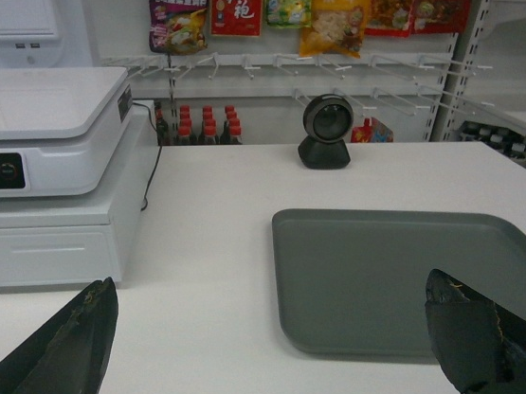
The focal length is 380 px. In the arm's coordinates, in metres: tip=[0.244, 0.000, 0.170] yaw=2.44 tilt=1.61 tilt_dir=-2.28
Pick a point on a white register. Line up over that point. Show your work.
White register: at (16, 157)
Where the gripper would land: below the image
Error right in the image ~ -0.211 m
Error up in the image ~ 0.264 m
Image right, in the arm's axes = (cos(yaw), sin(yaw)) = (cos(2.44), sin(2.44)) = (-0.764, 0.645)
Image up, in the arm's axes = (-sin(yaw), cos(yaw)) = (-0.645, -0.764)
Move = error right * image right + error up * image up = -0.211 * (-0.764, 0.645) + 0.264 * (-0.645, -0.764) = (-0.009, -0.338) m
Target = tip + move = (0.244, 0.000) + (-0.009, -0.338) = (0.235, -0.338) m
Distance to move = sqrt((-0.009)**2 + (-0.338)**2) = 0.338 m
Lined up before moving (within 0.02 m)? 0.338 >= 0.02, so no
